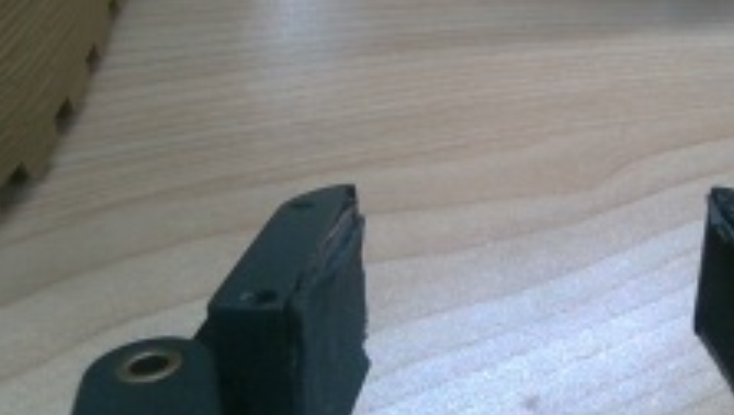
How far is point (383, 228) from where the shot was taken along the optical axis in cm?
16.4

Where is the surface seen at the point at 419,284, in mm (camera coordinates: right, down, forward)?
(12, 17, 157)

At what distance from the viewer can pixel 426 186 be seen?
173 millimetres

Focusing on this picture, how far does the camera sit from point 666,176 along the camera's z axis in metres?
0.186

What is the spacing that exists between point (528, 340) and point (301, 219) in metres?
0.073

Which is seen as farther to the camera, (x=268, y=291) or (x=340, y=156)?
(x=340, y=156)

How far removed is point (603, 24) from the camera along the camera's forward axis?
22.0 cm

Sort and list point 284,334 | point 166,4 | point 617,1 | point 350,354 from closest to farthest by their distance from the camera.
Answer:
point 284,334 < point 350,354 < point 166,4 < point 617,1

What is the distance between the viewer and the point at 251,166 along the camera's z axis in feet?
0.558

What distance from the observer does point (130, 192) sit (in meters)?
0.162

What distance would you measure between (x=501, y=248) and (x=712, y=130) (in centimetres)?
8.5

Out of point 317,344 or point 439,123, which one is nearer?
point 317,344

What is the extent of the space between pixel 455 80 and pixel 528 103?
0.82 inches

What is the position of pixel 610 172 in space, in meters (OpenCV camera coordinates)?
(0.065, -0.009, 0.184)

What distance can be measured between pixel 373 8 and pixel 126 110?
0.073m

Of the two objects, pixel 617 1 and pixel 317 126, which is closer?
pixel 317 126

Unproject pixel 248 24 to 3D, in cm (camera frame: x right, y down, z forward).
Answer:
(-2.9, -4.7, 19.6)

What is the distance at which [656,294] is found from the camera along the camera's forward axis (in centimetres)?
16.3

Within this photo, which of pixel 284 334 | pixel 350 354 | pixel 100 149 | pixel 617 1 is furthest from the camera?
pixel 617 1

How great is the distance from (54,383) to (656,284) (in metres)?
0.129

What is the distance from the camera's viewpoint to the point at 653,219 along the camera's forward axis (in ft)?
0.578

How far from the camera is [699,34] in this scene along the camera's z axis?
22.5 cm

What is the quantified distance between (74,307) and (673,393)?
124 mm
